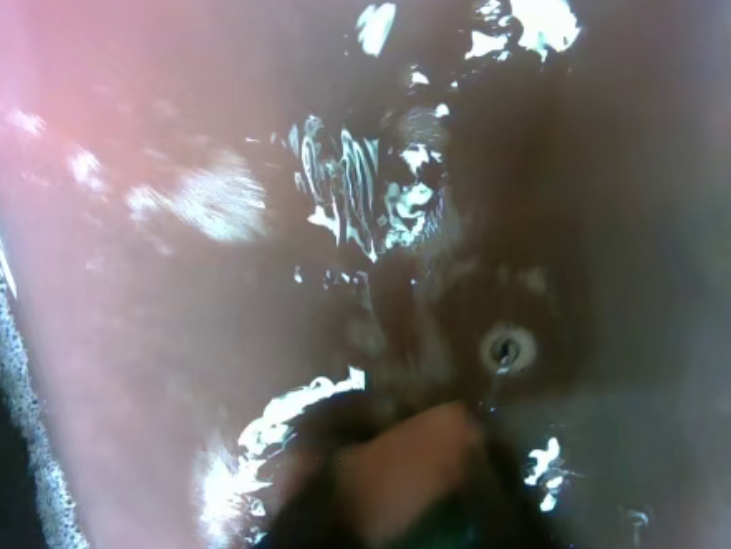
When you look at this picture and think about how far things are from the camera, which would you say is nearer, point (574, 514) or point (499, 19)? point (499, 19)
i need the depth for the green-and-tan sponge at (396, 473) 9.2 centimetres
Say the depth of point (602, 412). 10.4 centimetres
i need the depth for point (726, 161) 8.8 centimetres
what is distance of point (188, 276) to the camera 11.3 centimetres
